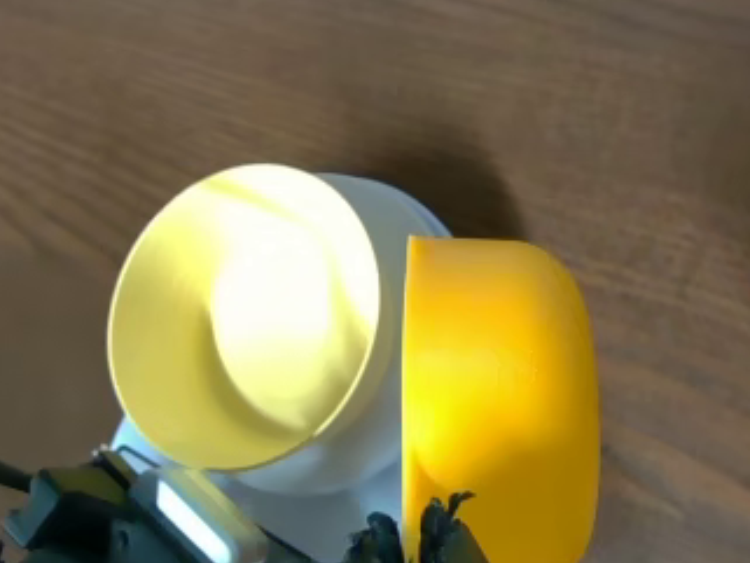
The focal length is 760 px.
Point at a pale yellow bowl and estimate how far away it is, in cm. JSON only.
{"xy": [248, 288], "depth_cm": 33.5}
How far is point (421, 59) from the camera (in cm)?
38.5
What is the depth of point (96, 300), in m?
0.423
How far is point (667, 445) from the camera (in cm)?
30.2
